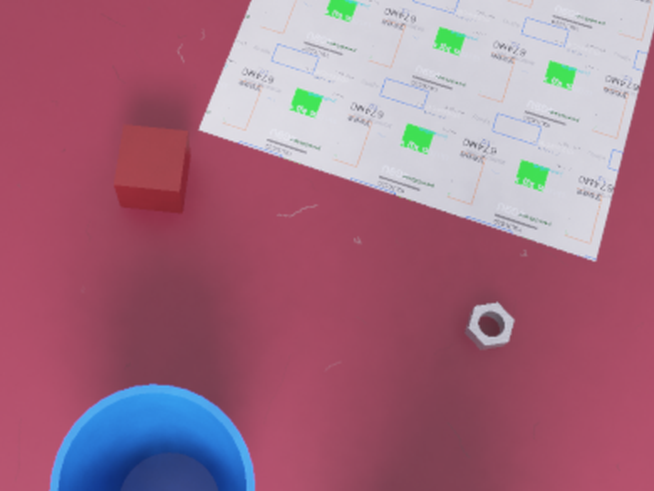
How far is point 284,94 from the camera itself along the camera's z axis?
544mm

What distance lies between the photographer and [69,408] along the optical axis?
486 millimetres

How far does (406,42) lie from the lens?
0.559 meters

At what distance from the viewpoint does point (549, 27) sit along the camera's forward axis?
56.8 centimetres

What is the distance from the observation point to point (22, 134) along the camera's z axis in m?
0.525

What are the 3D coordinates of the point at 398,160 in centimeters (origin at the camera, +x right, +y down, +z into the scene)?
(3.6, -4.4, 53.7)

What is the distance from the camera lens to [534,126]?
54.9 centimetres

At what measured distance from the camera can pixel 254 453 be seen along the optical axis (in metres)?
0.487

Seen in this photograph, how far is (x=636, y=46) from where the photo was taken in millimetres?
568

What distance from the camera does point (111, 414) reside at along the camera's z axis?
398mm
